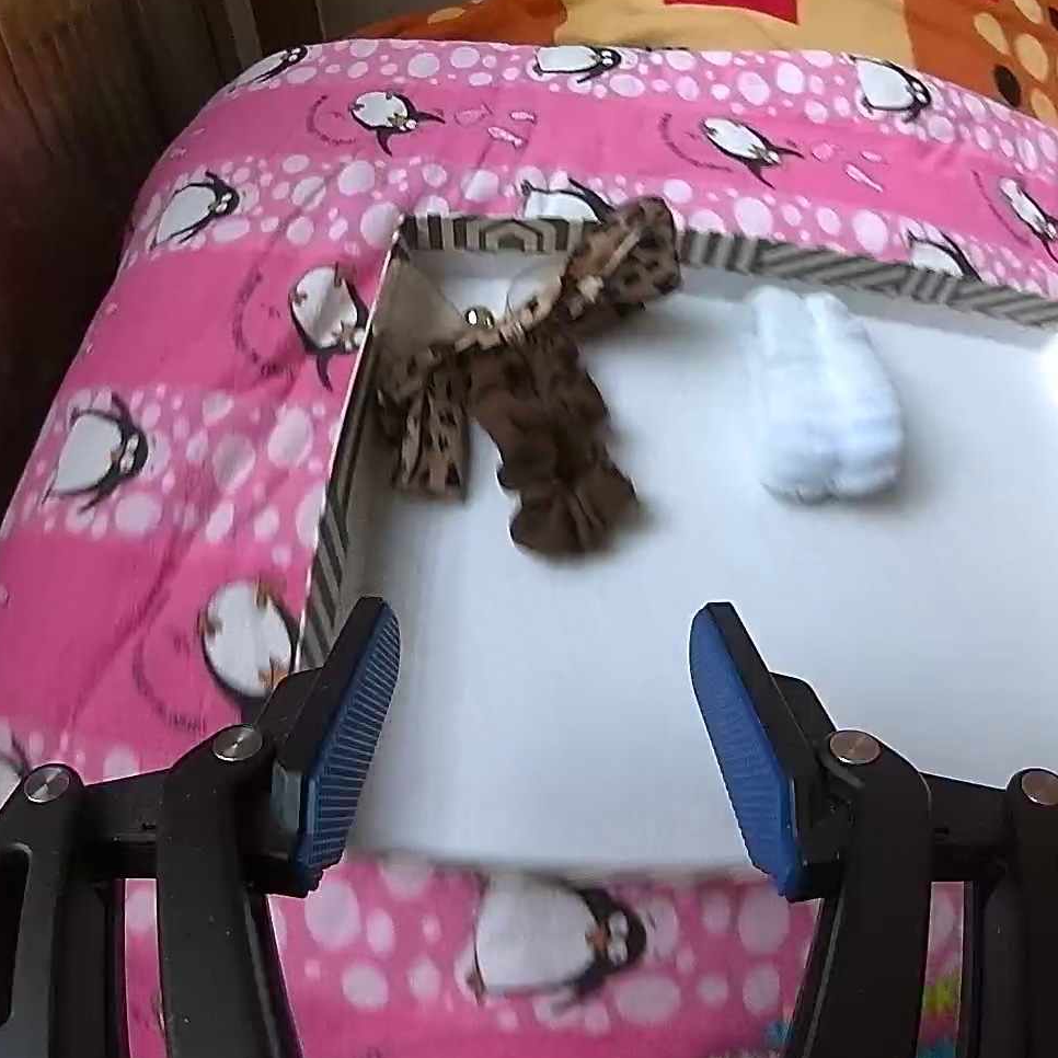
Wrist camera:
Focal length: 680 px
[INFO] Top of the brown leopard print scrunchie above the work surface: 4 cm
